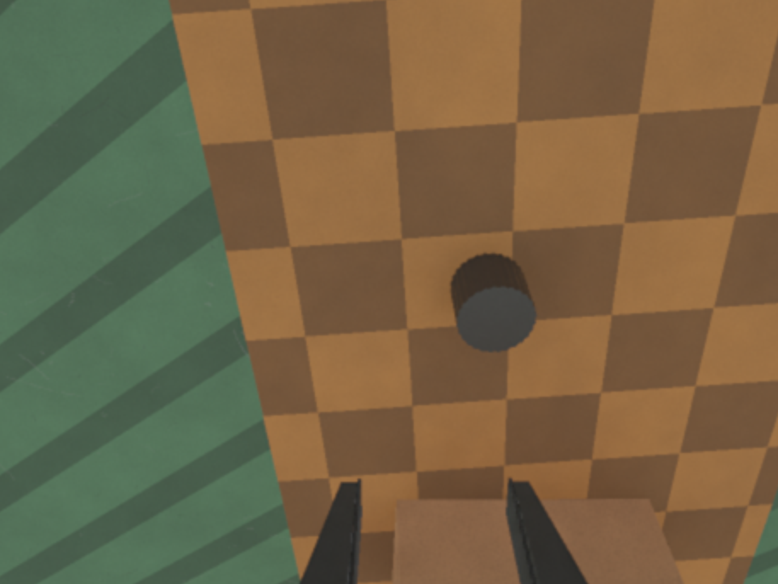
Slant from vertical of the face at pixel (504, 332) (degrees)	90
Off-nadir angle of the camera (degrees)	33
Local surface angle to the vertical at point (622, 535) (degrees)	0
